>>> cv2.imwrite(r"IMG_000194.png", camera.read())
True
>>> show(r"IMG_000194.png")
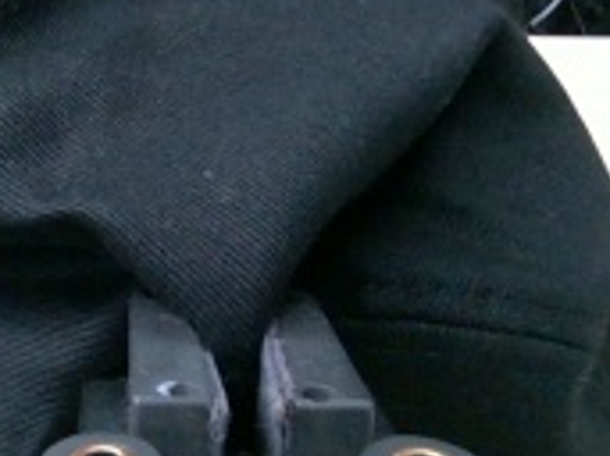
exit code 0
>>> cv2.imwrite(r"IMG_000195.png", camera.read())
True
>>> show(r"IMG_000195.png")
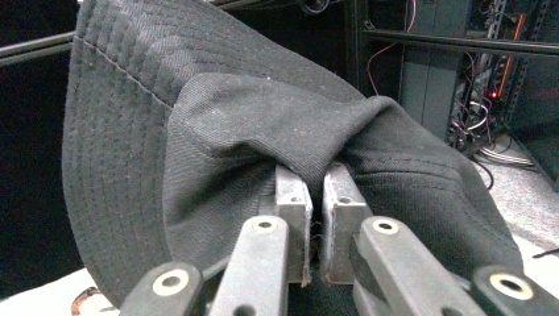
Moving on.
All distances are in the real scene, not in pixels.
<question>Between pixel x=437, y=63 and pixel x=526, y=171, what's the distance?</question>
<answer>80.0 cm.</answer>
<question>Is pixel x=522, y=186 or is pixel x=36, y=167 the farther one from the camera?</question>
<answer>Pixel x=522, y=186.</answer>
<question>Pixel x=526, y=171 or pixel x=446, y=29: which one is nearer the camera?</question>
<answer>Pixel x=446, y=29.</answer>
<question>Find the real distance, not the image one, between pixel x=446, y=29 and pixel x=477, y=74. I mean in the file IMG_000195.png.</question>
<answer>51.4 cm.</answer>
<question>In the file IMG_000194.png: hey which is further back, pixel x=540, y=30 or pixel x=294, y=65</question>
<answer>Pixel x=540, y=30.</answer>
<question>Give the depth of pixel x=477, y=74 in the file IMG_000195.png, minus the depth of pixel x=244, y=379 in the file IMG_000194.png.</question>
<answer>136.8 cm.</answer>
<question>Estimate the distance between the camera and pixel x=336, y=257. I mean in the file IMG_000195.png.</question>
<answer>8.1 cm.</answer>
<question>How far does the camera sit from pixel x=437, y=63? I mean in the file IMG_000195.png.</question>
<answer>121.0 cm.</answer>
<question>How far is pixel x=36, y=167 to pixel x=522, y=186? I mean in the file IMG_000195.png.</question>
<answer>204.9 cm.</answer>
